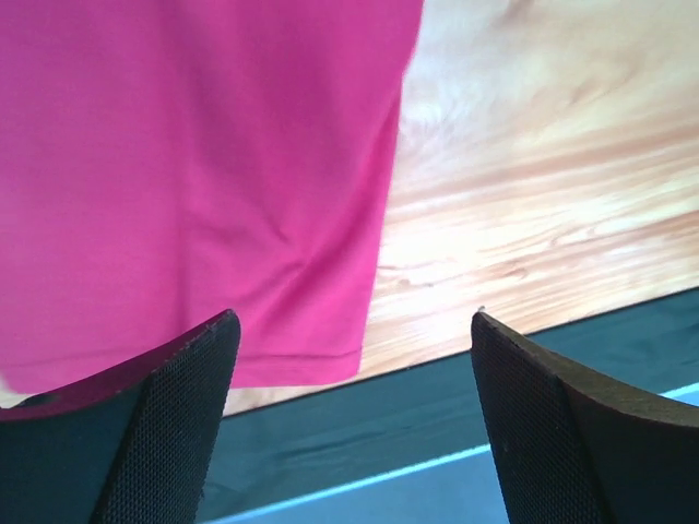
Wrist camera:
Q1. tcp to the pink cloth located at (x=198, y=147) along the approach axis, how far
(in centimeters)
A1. 7.8

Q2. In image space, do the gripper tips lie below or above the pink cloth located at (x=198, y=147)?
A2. below

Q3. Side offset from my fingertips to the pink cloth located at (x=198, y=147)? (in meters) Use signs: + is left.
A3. +0.069

